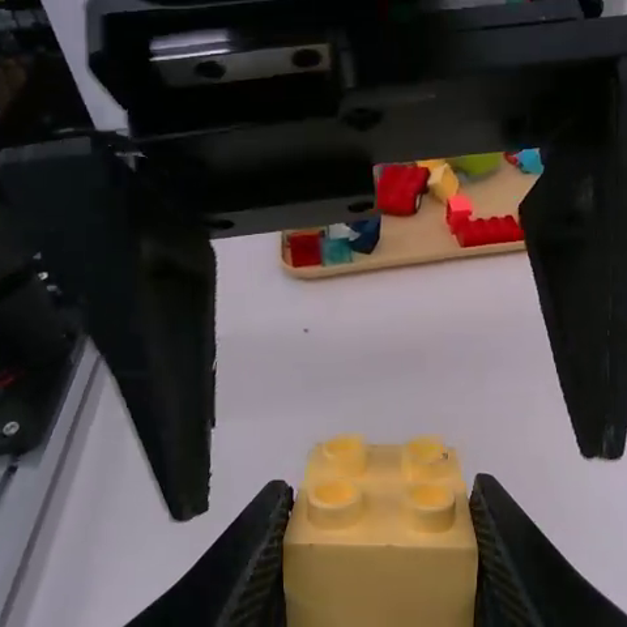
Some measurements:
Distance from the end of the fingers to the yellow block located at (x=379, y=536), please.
12 mm
